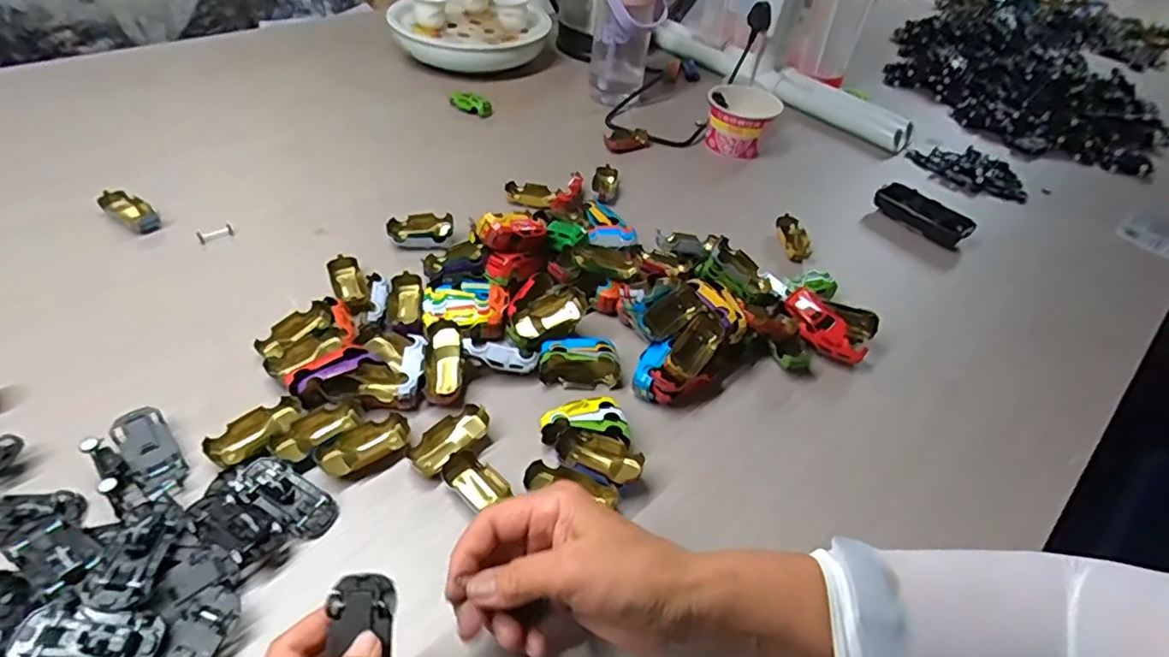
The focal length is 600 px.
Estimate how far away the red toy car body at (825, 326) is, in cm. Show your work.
Opposite edges: (787, 296), (861, 362)
True span: about 8.9 cm
Span in pixels = sqrt((861 - 787)^2 + (362 - 296)^2) = 99 px
Distance = focal length * true span / span in pixels = 600 * 8.9 / 99 = 53.9 cm
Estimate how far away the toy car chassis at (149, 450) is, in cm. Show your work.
Opposite edges: (128, 412), (172, 494)
True span: about 6.4 cm
Span in pixels = sqrt((172 - 128)^2 + (494 - 412)^2) = 93 px
Distance = focal length * true span / span in pixels = 600 * 6.4 / 93 = 41.3 cm
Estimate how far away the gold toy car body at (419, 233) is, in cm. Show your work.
Opposite edges: (386, 234), (454, 228)
True span: about 6.9 cm
Span in pixels = sqrt((454 - 386)^2 + (234 - 228)^2) = 68 px
Distance = focal length * true span / span in pixels = 600 * 6.9 / 68 = 60.9 cm
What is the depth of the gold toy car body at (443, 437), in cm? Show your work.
Opposite edges: (411, 463), (489, 418)
True span: about 6.7 cm
Span in pixels = sqrt((489 - 411)^2 + (463 - 418)^2) = 90 px
Distance = focal length * true span / span in pixels = 600 * 6.7 / 90 = 44.7 cm
